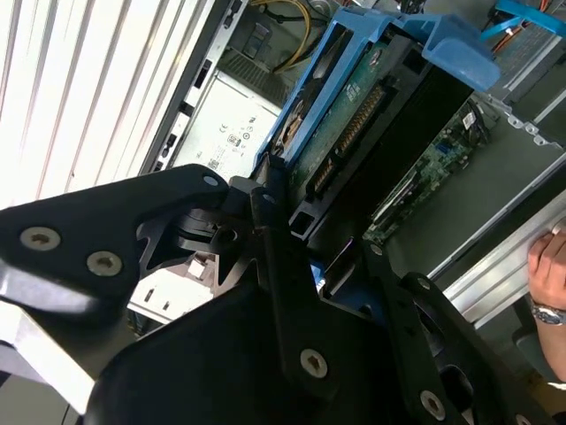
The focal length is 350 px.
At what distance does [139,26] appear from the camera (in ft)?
1.45

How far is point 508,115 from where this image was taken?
12.72 inches

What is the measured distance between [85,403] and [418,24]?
13.0 cm

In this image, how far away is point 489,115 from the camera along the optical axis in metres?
0.46

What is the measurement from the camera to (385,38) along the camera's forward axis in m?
0.12

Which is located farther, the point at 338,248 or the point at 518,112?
the point at 518,112

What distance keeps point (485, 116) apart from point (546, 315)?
393 millimetres

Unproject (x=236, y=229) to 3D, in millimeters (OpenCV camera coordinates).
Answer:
(-14, 6, 110)

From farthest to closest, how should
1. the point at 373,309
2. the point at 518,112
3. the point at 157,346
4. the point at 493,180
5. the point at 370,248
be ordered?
the point at 493,180 → the point at 518,112 → the point at 370,248 → the point at 373,309 → the point at 157,346

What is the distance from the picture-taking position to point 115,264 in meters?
0.07

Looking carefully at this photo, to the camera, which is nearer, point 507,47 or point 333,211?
point 333,211

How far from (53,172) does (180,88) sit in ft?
1.23

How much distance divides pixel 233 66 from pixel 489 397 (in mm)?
331

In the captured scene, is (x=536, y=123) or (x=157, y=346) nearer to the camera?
(x=157, y=346)

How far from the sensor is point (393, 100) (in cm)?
11.0

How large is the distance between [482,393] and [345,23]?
0.15 m

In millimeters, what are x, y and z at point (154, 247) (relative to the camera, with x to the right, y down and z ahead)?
(-35, 10, 98)

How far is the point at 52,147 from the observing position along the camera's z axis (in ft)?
1.76

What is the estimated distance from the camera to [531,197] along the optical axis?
343 millimetres

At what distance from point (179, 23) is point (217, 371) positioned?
1.559 feet

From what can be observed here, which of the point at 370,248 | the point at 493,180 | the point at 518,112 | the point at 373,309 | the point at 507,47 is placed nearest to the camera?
the point at 373,309

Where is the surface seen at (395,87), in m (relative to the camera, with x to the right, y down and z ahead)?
(0.036, -0.039, 0.109)

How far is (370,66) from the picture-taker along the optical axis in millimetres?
123
